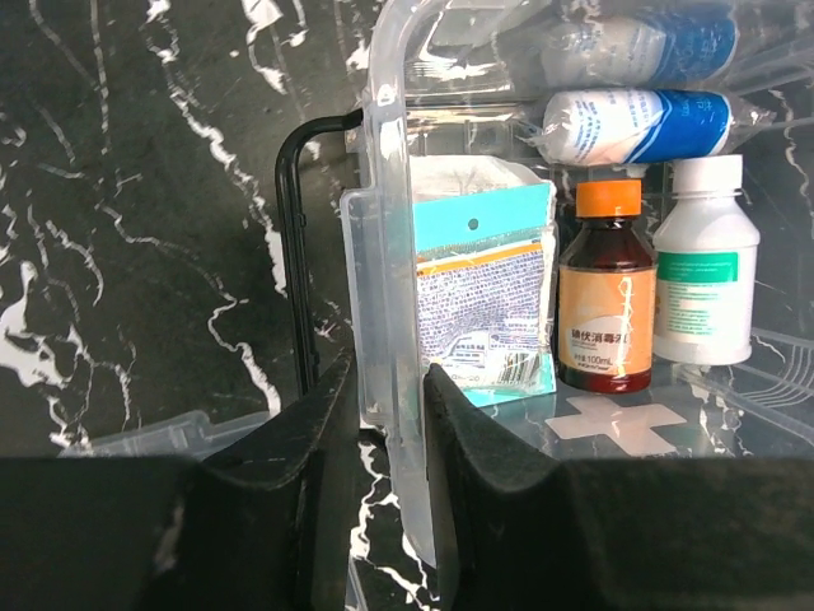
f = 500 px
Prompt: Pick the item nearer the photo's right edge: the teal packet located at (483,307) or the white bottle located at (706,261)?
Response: The white bottle

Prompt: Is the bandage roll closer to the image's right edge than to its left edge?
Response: Yes

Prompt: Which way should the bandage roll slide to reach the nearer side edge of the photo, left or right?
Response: Right

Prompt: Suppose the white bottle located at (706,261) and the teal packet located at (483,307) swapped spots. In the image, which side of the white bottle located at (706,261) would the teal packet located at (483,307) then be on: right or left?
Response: Right

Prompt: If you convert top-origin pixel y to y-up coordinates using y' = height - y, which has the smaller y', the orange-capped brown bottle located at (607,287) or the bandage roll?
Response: The orange-capped brown bottle

